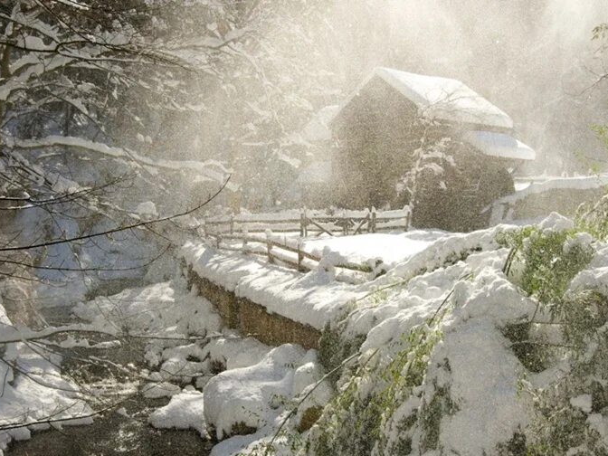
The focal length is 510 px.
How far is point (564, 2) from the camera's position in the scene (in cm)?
4637

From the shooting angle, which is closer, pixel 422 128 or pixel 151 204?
pixel 151 204

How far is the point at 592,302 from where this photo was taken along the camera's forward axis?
10.4 feet

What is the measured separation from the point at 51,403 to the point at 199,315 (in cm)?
549

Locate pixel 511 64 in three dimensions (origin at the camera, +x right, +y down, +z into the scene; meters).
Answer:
(18.26, -14.39, 45.55)

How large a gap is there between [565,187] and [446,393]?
22459 millimetres

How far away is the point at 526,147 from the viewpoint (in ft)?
72.1

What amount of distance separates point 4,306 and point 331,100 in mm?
26142

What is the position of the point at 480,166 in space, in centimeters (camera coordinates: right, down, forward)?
(727, -252, 2123)

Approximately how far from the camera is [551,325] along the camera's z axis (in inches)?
130

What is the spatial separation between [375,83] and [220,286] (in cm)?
1280

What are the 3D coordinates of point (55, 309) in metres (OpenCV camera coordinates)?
(-8.66, 2.85, 17.41)

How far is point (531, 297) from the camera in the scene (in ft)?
11.3

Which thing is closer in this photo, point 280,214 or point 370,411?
point 370,411

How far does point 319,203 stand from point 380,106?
6.52 m

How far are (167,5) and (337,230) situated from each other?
45.4 feet

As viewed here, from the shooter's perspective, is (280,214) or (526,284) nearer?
(526,284)

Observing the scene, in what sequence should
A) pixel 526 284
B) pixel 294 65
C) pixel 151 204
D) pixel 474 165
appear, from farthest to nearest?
pixel 474 165 > pixel 294 65 > pixel 151 204 > pixel 526 284

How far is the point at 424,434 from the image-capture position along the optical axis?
3213 mm

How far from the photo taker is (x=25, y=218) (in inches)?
872

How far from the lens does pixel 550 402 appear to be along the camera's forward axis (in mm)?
2965

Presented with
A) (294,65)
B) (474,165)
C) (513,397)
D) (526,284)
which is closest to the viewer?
(513,397)

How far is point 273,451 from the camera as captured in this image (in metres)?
4.29
